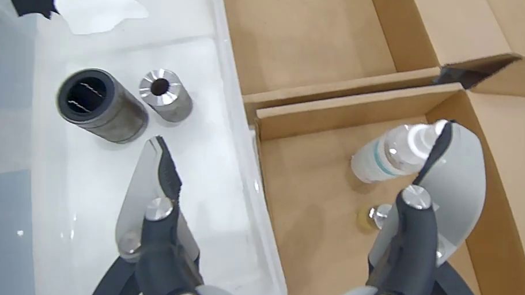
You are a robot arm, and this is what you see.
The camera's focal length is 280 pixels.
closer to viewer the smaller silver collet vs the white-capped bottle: The white-capped bottle.
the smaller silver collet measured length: 57 millimeters.
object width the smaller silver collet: 36 millimeters.
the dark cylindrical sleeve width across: 51 millimeters.
